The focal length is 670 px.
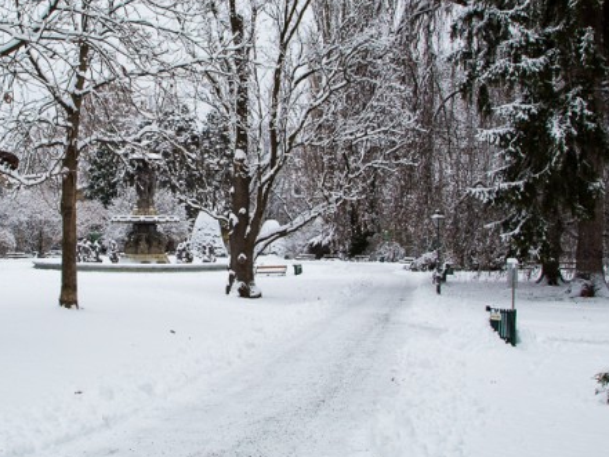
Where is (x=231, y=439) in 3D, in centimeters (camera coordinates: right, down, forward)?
(-69, 189, 615)

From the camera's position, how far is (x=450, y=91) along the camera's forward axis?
73.2 ft

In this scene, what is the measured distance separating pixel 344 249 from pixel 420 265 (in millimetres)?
17083

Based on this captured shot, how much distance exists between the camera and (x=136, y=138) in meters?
12.7

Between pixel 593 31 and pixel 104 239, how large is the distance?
32331 millimetres

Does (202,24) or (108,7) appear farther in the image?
(202,24)

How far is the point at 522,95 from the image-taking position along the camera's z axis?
19.5 metres

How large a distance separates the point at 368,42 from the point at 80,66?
33.5 ft

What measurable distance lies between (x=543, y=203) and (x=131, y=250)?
55.0 ft

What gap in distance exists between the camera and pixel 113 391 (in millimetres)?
7658

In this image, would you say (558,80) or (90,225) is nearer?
(558,80)

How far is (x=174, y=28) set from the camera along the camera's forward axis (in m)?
11.0

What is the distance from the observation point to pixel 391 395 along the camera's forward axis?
27.2ft

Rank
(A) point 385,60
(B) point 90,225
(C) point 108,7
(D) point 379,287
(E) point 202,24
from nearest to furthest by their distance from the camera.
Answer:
1. (C) point 108,7
2. (E) point 202,24
3. (A) point 385,60
4. (D) point 379,287
5. (B) point 90,225

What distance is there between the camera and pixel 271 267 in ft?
110

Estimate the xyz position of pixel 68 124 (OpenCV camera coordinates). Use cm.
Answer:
(-452, -199, 1218)

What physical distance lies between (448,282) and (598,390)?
19.6 m

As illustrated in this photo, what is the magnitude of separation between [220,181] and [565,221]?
34.0 feet

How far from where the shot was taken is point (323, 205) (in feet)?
65.2

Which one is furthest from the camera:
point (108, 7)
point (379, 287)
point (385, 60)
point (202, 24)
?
point (379, 287)

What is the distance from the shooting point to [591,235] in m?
20.6

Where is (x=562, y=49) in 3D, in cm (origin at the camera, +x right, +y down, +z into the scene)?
(676, -486, 1899)
